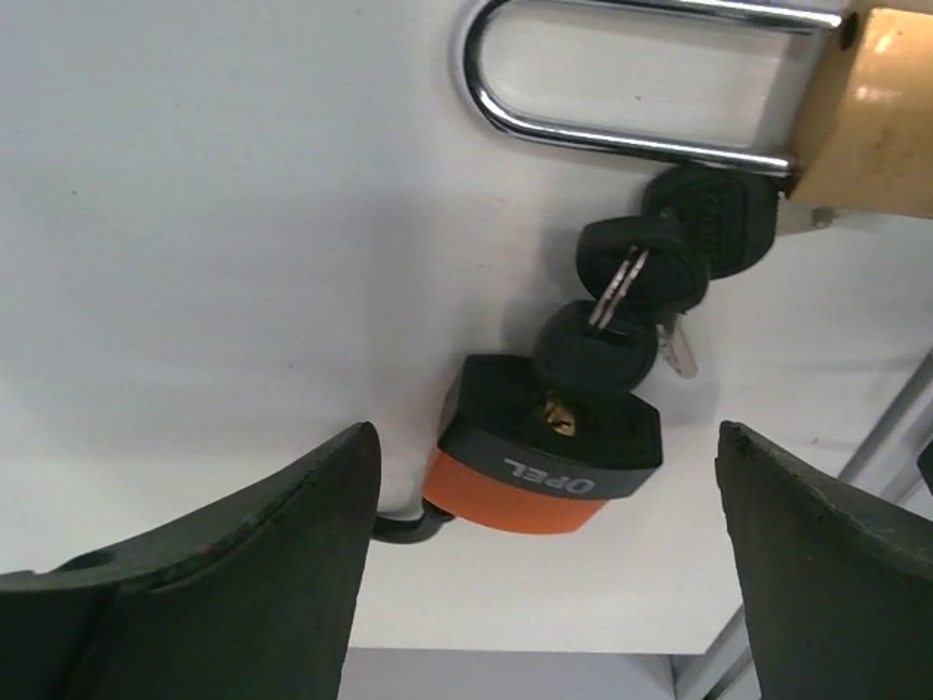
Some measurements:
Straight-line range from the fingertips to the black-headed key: 4 cm.
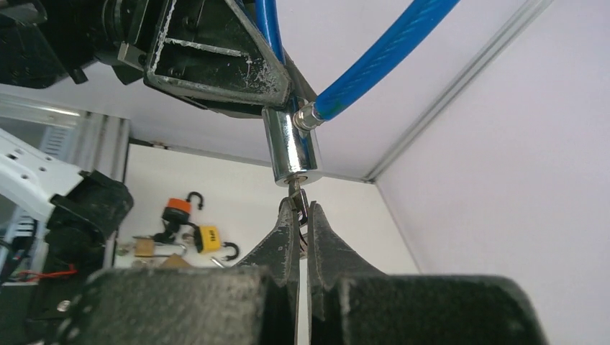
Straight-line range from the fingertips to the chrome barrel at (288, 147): 3 cm.
